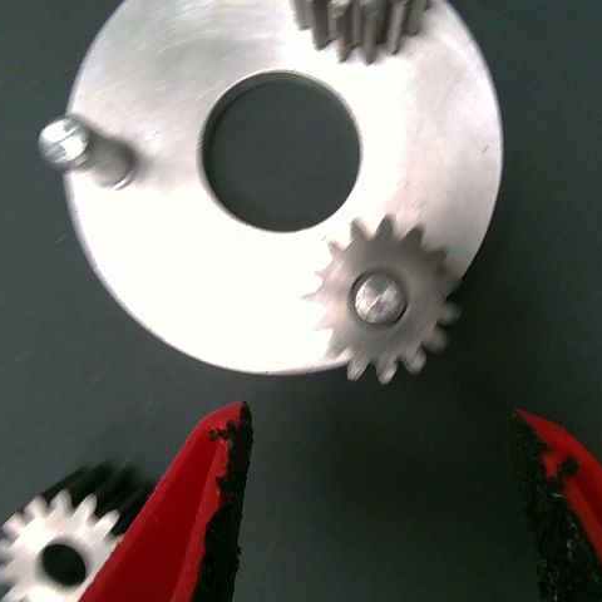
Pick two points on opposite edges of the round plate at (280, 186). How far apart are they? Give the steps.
True span: about 13.3 cm
Opposite edges: (67, 186), (498, 186)
Apparent span = 498 - 67 = 431 px
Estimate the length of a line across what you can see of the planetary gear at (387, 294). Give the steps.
True span: about 3.8 cm
Opposite edges: (330, 350), (436, 249)
Apparent span = sqrt((436 - 330)^2 + (350 - 249)^2) = 146 px
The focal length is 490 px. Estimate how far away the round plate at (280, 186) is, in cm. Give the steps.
Depth = focal length * true span / apparent span = 490 * 13.3 / 431 = 15.1 cm
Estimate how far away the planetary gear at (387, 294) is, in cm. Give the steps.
Depth = focal length * true span / apparent span = 490 * 3.8 / 146 = 12.8 cm
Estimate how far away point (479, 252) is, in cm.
15.4
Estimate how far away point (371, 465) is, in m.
0.156
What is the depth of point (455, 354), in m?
0.155
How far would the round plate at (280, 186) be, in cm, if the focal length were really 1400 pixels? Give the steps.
Depth = focal length * true span / apparent span = 1400 * 13.3 / 431 = 43.2 cm
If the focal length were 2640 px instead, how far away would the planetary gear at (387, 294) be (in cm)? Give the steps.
Depth = focal length * true span / apparent span = 2640 * 3.8 / 146 = 68.7 cm
